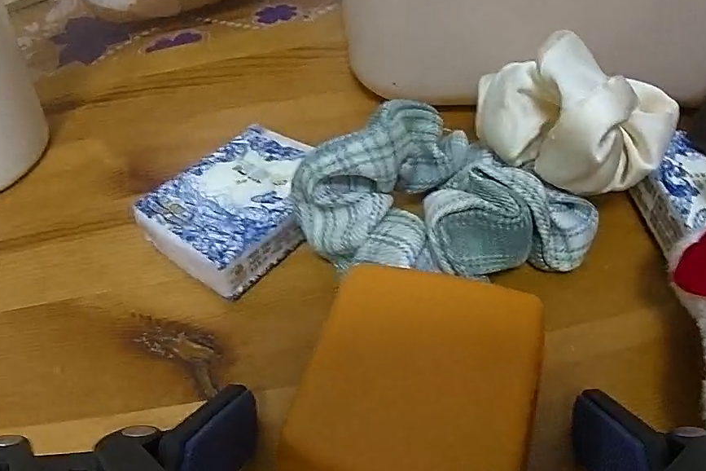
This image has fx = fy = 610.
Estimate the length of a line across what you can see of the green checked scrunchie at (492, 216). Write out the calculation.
True size ≈ 8.9 cm
Edges: (292, 181), (575, 195)
Size in the image = sqrt((575 - 292)^2 + (195 - 181)^2) = 283 px
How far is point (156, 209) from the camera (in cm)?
19.2
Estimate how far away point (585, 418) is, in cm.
13.0
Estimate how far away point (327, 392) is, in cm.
12.2
